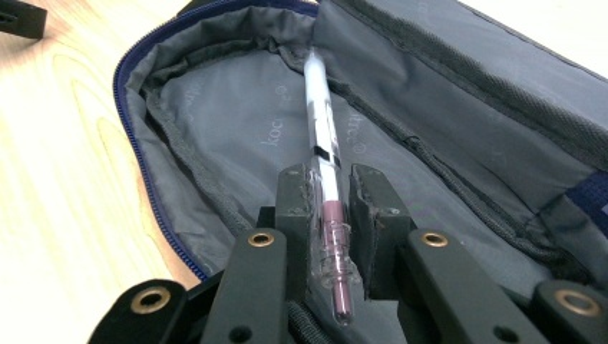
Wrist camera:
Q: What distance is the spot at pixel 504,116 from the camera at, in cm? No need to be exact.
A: approximately 12 centimetres
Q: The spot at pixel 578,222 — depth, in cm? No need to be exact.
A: approximately 11 centimetres
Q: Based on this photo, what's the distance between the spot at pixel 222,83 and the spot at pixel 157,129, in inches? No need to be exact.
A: approximately 2 inches
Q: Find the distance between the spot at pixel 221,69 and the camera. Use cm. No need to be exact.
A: approximately 18 centimetres
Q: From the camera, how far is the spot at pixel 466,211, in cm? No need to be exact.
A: approximately 13 centimetres
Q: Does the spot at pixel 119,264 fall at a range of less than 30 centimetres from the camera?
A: yes
